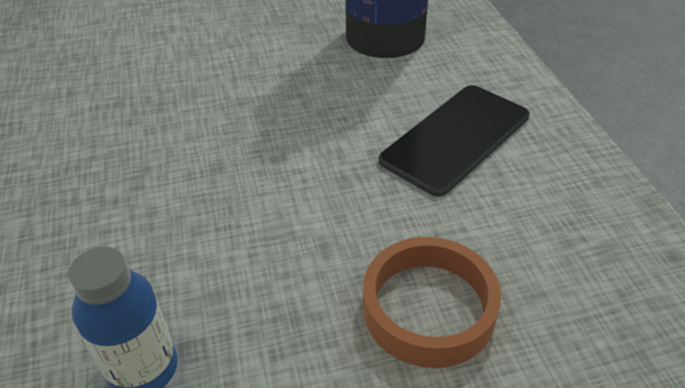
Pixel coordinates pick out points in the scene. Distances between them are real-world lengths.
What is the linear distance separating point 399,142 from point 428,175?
0.156 ft

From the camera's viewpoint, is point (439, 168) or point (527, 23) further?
point (527, 23)

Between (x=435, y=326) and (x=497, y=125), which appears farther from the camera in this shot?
(x=497, y=125)

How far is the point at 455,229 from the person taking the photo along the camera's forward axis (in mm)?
498

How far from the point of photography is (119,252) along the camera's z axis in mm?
353

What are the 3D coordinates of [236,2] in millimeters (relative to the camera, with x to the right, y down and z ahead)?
(-128, -231, 765)

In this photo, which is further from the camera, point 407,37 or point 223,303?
point 407,37

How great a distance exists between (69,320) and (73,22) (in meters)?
0.43

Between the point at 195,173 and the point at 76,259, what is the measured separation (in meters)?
0.21

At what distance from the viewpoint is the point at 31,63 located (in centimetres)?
67.9

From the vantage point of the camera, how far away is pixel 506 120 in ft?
1.91

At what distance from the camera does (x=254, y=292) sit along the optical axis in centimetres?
45.9

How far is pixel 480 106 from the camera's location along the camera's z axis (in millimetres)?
597

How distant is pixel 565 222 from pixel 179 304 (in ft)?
0.99

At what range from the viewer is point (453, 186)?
20.75 inches

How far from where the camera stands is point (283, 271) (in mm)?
472

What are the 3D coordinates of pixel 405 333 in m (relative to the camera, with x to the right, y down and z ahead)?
(0.040, 0.089, 0.404)

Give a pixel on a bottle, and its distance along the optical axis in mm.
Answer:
(121, 321), 352 mm
